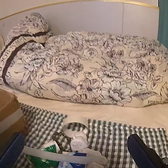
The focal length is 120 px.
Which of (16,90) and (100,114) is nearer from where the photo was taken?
(100,114)

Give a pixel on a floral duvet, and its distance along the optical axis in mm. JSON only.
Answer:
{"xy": [96, 75], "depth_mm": 525}

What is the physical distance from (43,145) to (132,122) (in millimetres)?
320

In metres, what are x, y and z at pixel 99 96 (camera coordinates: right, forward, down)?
(0.062, 0.499, 0.051)

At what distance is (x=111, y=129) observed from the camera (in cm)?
38.5

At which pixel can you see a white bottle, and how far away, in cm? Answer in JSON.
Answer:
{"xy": [79, 141], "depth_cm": 31.3}

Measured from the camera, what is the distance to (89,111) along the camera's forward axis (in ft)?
1.625

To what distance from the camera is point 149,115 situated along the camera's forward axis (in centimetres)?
44.7

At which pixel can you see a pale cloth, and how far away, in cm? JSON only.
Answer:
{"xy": [99, 165], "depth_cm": 24.9}

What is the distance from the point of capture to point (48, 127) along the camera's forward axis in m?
0.416

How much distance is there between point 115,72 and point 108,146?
312 millimetres

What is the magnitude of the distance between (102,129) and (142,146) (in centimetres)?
31.7

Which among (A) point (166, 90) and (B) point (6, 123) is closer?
(B) point (6, 123)

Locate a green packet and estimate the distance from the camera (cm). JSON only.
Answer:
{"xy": [41, 164], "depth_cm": 25.5}

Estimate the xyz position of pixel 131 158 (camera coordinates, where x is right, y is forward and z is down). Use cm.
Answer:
(13.7, 28.4, 20.2)

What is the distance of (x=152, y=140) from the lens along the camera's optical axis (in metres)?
0.325

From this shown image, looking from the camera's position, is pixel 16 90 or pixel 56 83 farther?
pixel 16 90

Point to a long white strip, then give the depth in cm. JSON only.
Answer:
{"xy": [56, 156], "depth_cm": 26.5}

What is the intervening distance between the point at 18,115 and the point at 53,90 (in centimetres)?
22.3

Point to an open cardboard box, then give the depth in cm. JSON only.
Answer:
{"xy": [6, 107], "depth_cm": 28.3}

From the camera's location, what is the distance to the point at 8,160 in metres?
0.066

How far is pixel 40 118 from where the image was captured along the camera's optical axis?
0.456 meters

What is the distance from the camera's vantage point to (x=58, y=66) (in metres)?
0.545
